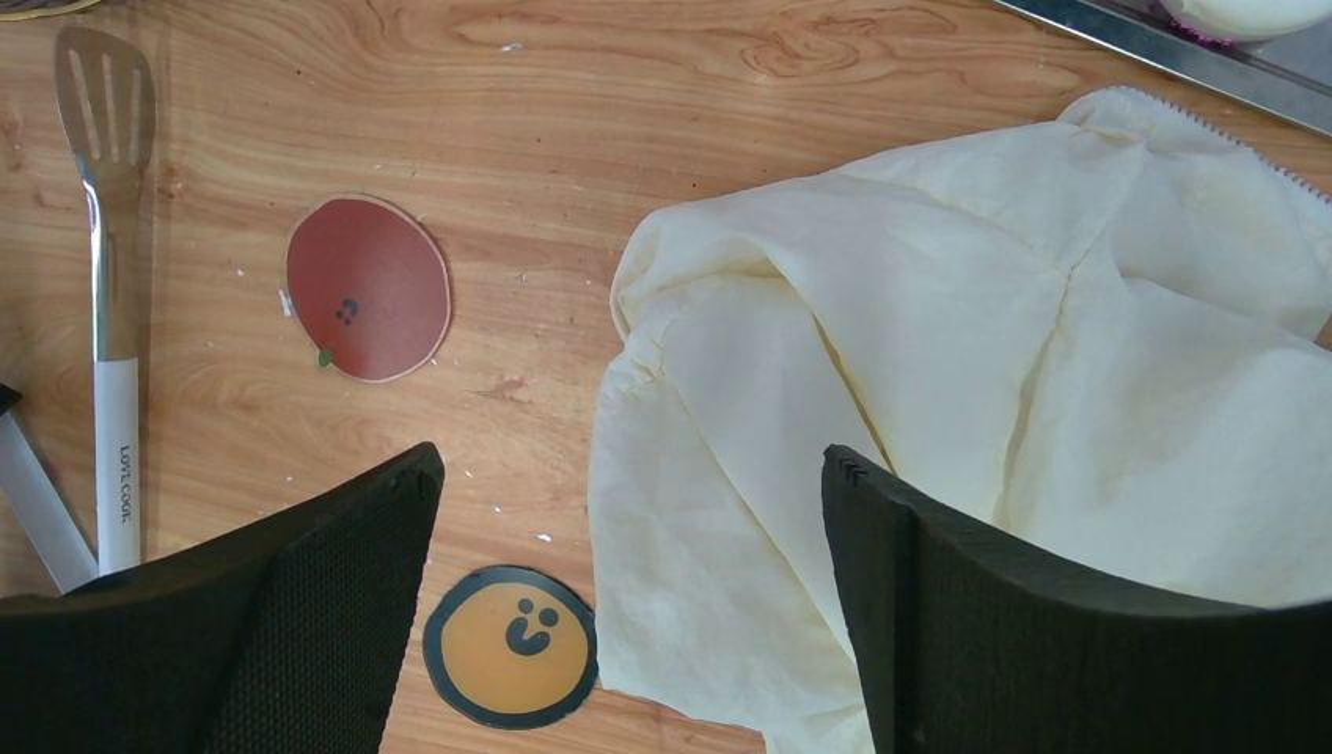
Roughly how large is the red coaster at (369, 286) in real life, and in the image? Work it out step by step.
True span ≈ 8.8 cm
Edge pixels: (319, 206), (416, 368)
Span in the image = √((416 − 319)² + (368 − 206)²) = 189 px
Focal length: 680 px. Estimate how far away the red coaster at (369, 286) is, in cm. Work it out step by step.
Depth = focal length × true span ÷ span in the image = 680 × 8.8 ÷ 189 = 31.7 cm
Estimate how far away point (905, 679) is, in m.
0.10
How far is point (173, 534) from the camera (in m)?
0.35
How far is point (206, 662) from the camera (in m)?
0.07
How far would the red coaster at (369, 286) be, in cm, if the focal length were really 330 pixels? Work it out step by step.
Depth = focal length × true span ÷ span in the image = 330 × 8.8 ÷ 189 = 15.4 cm
